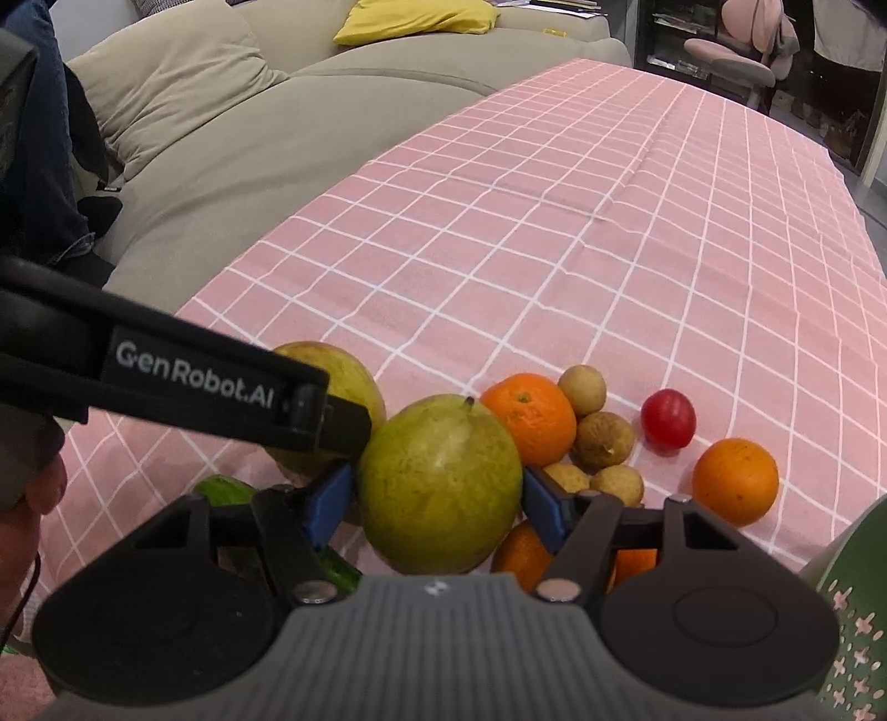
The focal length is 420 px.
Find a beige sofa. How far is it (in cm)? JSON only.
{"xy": [221, 138], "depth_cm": 53.4}
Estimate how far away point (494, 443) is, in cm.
12.5
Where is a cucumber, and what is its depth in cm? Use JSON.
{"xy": [224, 490], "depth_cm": 16.4}
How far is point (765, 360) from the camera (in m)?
0.21
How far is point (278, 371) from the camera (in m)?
0.08
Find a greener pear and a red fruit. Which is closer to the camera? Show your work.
Greener pear: pixel (440, 482), depth ~ 11.5 cm
Red fruit: pixel (668, 416), depth ~ 18.0 cm
Depths: 11.5 < 18.0
Closer: greener pear
